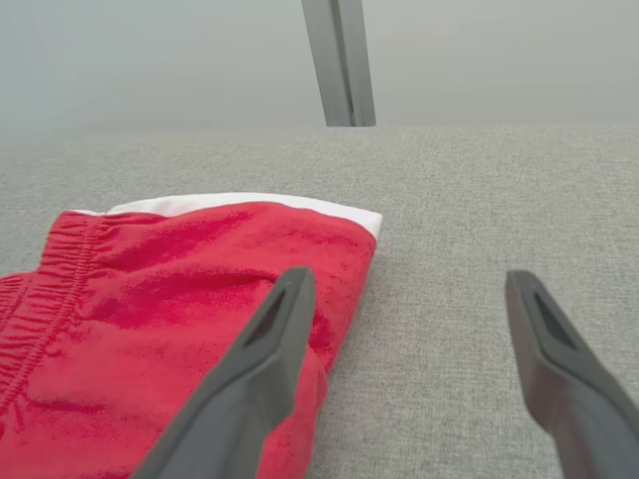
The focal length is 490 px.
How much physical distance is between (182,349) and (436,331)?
10.1cm

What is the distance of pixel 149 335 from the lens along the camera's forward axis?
17.7cm

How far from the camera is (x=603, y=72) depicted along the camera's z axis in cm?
59.0

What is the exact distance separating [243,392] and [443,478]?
0.366ft

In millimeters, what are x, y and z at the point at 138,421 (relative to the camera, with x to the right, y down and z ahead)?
(-55, 55, 157)

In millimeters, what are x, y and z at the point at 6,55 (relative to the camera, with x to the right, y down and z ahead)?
(-476, -282, 812)

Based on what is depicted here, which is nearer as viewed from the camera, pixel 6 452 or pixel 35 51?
pixel 6 452

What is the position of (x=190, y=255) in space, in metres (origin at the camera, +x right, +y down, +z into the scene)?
(-0.049, 0.006, 0.199)

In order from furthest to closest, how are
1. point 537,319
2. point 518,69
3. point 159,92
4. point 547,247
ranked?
1. point 159,92
2. point 518,69
3. point 547,247
4. point 537,319

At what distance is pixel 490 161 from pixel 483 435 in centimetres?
20.5

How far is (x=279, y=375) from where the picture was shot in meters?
0.084

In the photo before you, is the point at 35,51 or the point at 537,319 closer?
the point at 537,319

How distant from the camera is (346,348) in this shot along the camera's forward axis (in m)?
0.207

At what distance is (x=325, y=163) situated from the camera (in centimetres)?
35.1

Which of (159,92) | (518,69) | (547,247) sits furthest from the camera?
(159,92)

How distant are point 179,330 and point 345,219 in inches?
3.11

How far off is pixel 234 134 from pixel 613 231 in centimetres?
31.1

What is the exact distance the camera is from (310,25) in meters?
0.661

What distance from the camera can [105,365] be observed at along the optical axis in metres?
0.172

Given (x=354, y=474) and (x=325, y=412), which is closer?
(x=354, y=474)

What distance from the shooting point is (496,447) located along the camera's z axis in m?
0.161

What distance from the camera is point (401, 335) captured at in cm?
20.7

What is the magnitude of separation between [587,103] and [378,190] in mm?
475
